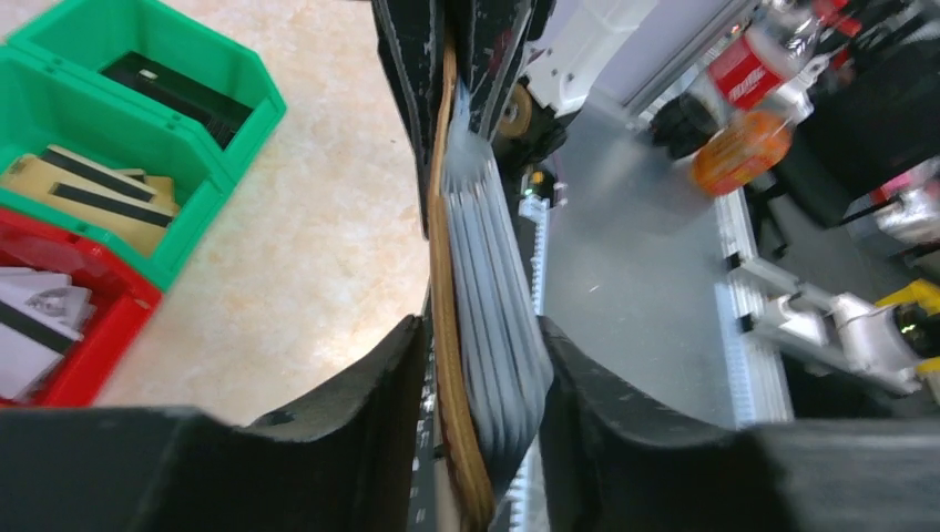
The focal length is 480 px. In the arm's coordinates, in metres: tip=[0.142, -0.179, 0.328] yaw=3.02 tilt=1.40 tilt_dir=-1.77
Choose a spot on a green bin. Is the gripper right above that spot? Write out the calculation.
Green bin: at (73, 110)
Where the gripper would land: (327, 461)
Error right in the picture ≈ -0.253 m
Error up in the picture ≈ 0.250 m
Picture right, in the arm's axes = (cos(yaw), sin(yaw)) = (cos(3.02), sin(3.02)) = (-0.993, 0.121)
Picture up, in the arm's axes = (-sin(yaw), cos(yaw)) = (-0.121, -0.993)
Move = error right * picture right + error up * picture up = -0.253 * (-0.993, 0.121) + 0.250 * (-0.121, -0.993) = (0.221, -0.279) m
Goal = tip + move = (0.142, -0.179) + (0.221, -0.279) = (0.363, -0.458) m
Length of the move = sqrt(0.221^2 + (-0.279)^2) = 0.356 m
Lined up (within 0.02 m)? 0.356 >= 0.02, so no
